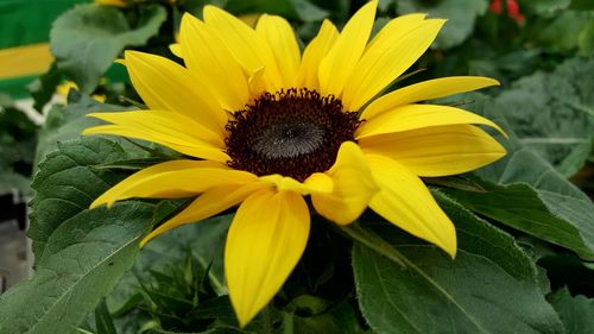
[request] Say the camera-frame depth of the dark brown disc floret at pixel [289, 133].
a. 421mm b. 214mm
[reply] a
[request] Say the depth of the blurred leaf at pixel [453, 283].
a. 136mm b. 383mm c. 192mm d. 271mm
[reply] b
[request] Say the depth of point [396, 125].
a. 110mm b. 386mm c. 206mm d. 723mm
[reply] b
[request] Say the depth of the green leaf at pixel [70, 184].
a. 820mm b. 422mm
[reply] b
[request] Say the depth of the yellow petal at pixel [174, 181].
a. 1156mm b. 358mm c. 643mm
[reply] b
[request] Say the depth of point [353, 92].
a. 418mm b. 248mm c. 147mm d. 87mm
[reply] a
